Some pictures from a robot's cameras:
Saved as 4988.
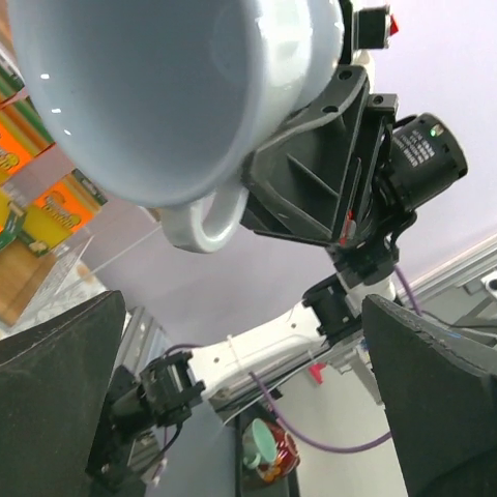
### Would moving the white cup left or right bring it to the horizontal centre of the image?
Right.

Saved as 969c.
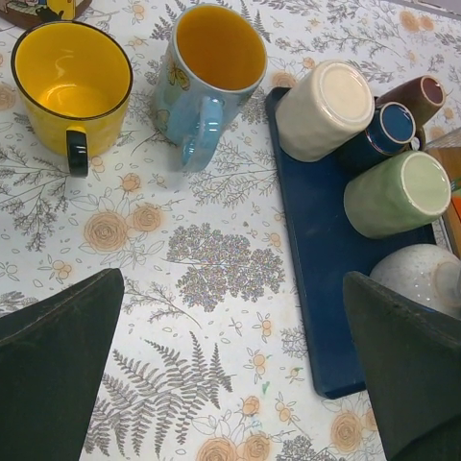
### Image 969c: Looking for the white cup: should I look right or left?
Right.

